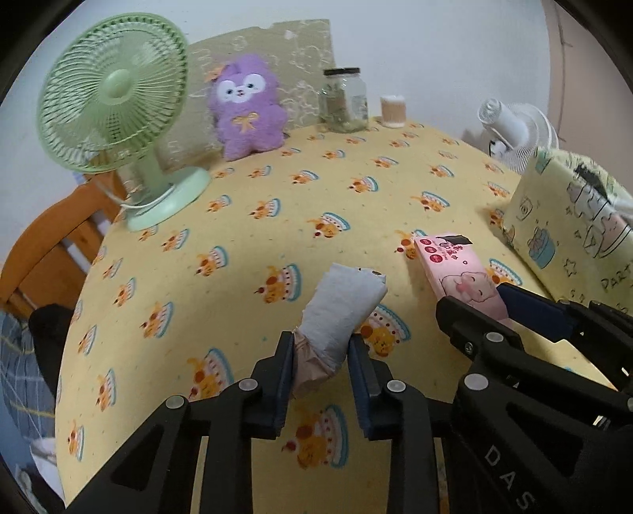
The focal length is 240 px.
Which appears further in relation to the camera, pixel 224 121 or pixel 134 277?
pixel 224 121

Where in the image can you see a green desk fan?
(119, 119)

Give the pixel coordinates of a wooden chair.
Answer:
(48, 245)

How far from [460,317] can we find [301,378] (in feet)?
0.255

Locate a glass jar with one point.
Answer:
[344,101]

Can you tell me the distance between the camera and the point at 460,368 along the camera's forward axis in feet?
0.403

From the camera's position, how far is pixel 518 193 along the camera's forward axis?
0.471 feet

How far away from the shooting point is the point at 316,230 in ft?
0.734

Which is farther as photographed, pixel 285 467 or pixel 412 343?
pixel 412 343

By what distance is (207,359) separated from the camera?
150 millimetres

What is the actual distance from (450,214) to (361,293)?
0.533 ft

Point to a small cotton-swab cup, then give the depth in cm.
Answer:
(393, 112), 41.2 cm

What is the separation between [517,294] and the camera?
0.102 meters

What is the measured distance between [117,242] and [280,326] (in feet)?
1.090

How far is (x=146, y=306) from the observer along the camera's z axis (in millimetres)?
190

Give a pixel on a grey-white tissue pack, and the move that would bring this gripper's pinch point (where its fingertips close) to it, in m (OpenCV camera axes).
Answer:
(340, 312), offset (0.011, -0.017, -0.012)

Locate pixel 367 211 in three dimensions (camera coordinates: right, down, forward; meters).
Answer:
(0.048, -0.064, 0.234)

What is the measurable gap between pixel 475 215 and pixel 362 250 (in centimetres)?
13.7

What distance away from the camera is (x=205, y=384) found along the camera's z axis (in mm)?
138

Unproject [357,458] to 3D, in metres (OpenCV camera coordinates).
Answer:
(0.020, 0.095, 0.101)

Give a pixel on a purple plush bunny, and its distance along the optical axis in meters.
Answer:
(247, 109), 0.342 meters

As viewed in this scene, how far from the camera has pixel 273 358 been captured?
0.094 metres

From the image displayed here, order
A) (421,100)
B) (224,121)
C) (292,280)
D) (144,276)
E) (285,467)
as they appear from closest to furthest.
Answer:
(285,467) < (292,280) < (144,276) < (224,121) < (421,100)
